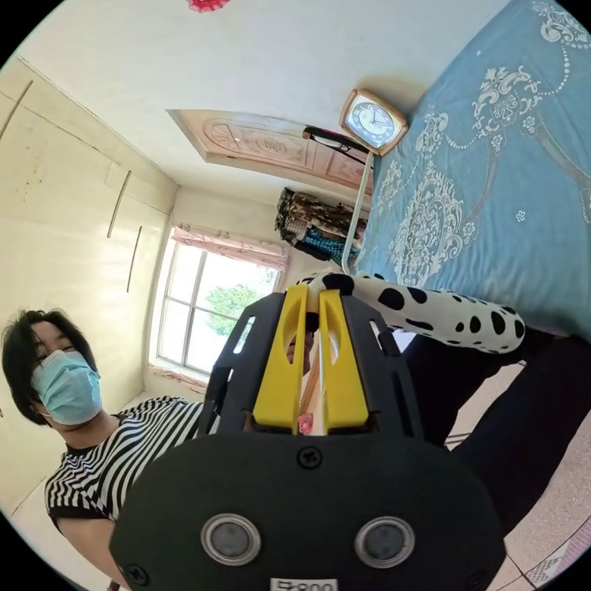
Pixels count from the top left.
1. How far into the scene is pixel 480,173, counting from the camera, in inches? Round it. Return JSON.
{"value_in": 14}
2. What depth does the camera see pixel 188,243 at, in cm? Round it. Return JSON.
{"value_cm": 335}
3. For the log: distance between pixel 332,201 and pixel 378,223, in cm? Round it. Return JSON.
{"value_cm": 171}
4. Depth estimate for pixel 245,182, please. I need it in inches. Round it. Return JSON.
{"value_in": 107}
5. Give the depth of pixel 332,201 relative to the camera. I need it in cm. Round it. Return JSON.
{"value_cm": 253}
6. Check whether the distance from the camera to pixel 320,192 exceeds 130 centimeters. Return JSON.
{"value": true}
